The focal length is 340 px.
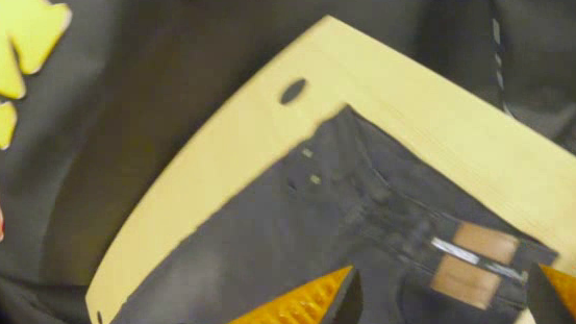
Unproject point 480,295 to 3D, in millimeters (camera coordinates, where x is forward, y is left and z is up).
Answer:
(186, -120, -109)

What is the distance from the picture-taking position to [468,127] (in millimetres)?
263

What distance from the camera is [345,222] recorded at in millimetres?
295

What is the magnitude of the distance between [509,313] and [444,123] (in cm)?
20.2

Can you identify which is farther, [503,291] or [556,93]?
[556,93]

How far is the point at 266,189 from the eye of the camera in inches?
15.56

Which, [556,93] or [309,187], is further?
[556,93]

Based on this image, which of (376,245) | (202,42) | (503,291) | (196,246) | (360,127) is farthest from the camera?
(202,42)

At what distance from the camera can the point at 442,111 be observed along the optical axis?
0.297m

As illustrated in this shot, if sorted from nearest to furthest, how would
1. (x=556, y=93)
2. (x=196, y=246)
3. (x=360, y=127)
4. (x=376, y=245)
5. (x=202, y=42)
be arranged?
(x=376, y=245), (x=360, y=127), (x=196, y=246), (x=202, y=42), (x=556, y=93)

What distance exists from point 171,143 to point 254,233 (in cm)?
39.1

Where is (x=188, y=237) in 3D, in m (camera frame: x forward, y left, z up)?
(0.468, 0.155, -0.119)

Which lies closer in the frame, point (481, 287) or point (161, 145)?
point (481, 287)

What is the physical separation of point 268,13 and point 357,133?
0.395 meters

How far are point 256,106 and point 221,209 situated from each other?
0.221 meters

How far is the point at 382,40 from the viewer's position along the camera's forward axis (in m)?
0.657

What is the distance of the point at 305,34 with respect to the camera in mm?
632

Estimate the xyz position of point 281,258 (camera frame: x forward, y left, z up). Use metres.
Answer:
(0.327, 0.013, -0.108)

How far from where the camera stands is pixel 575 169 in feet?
0.565

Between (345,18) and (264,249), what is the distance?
1.744 ft

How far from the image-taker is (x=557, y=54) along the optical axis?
61.9 centimetres

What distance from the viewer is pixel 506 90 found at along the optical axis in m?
0.852

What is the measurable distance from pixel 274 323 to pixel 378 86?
13.87 inches
